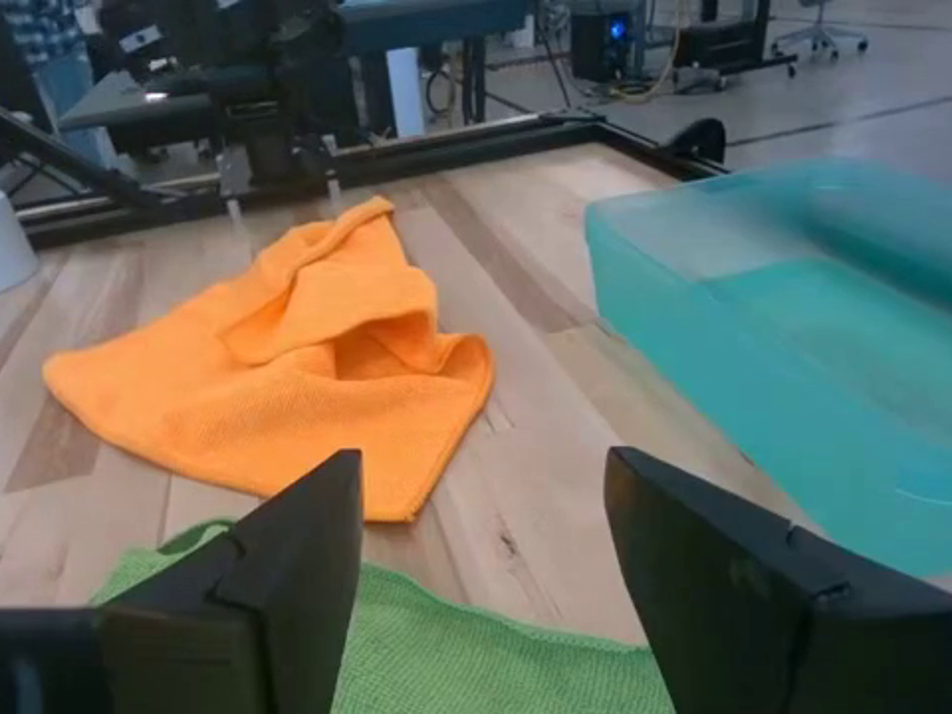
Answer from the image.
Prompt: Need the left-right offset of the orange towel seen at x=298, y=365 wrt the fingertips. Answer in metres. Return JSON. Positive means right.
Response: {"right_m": -0.082}

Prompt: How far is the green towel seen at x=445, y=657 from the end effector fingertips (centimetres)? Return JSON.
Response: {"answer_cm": 14.3}

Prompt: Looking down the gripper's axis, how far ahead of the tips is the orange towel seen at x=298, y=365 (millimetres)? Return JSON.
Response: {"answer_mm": 242}

